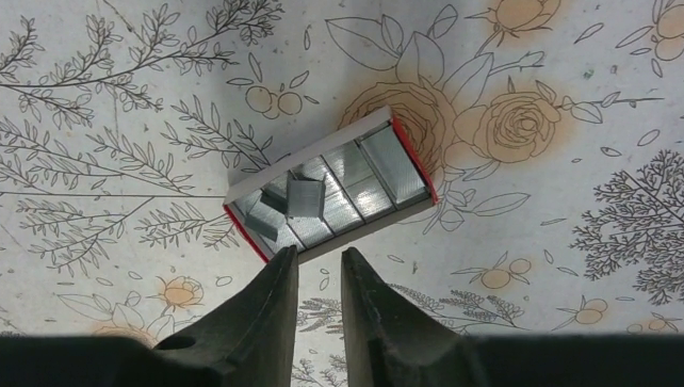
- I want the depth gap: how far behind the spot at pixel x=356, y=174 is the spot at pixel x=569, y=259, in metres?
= 0.025
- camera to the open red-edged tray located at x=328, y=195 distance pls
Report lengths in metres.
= 0.171
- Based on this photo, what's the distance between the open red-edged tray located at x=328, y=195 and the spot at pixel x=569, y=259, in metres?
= 0.101
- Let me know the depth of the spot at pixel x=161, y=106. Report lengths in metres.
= 0.157
